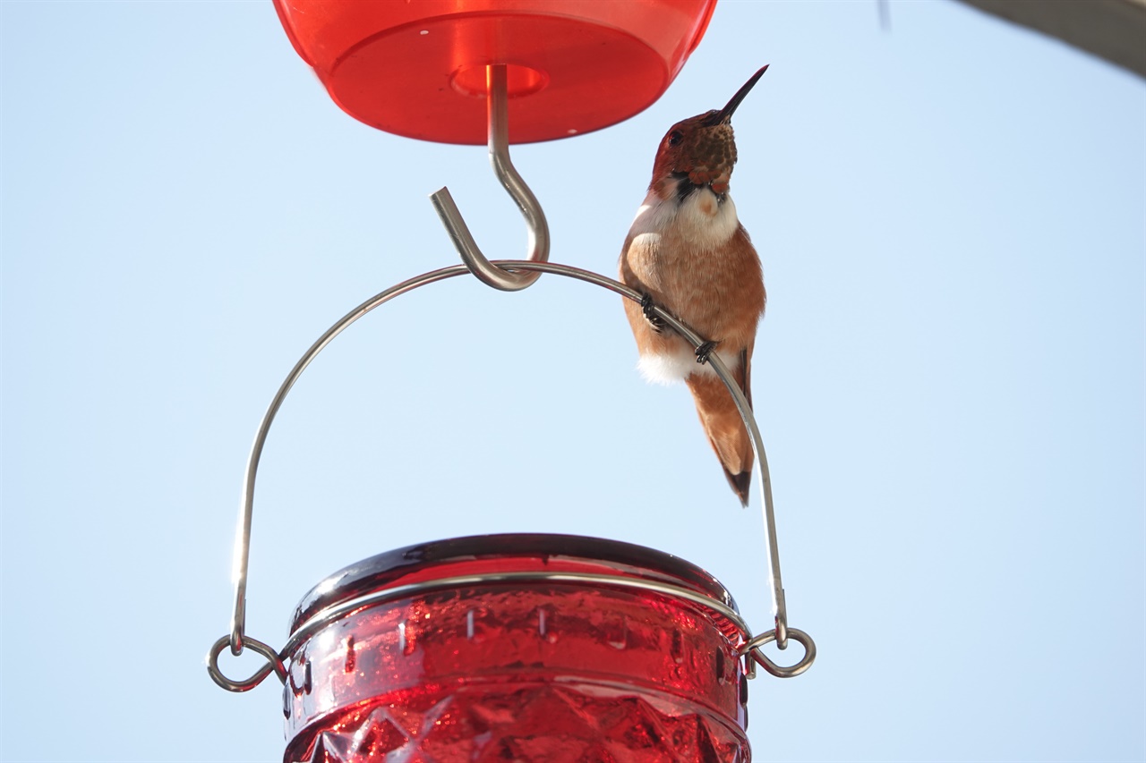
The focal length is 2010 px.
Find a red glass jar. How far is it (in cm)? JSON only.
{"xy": [517, 656], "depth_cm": 32.5}
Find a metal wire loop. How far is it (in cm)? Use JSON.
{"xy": [418, 283], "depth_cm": 38.3}
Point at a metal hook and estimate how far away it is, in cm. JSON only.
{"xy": [510, 186], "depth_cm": 39.4}
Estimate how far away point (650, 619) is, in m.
0.337
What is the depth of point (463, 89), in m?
0.421
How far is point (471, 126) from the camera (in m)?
0.441
